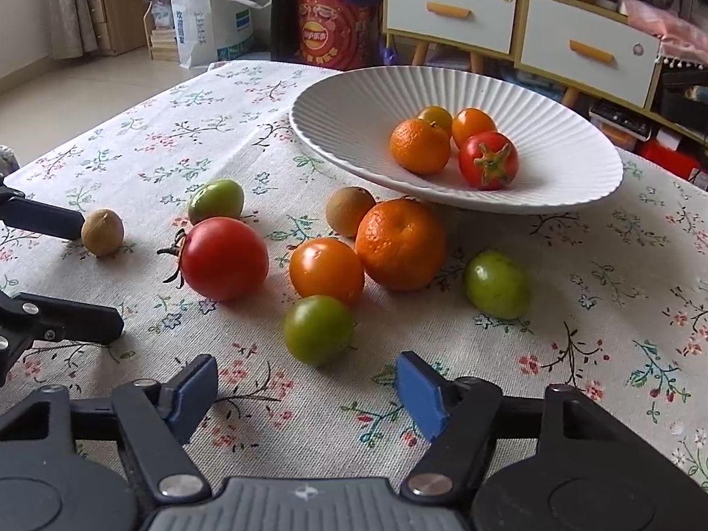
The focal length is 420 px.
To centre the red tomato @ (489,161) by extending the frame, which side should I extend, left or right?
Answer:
right
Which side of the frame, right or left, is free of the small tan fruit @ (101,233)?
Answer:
right
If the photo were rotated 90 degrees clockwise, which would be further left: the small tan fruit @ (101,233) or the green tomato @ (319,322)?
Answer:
the green tomato
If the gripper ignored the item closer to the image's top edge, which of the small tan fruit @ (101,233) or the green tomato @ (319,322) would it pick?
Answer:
the green tomato
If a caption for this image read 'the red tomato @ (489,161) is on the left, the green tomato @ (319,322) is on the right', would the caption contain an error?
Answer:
yes
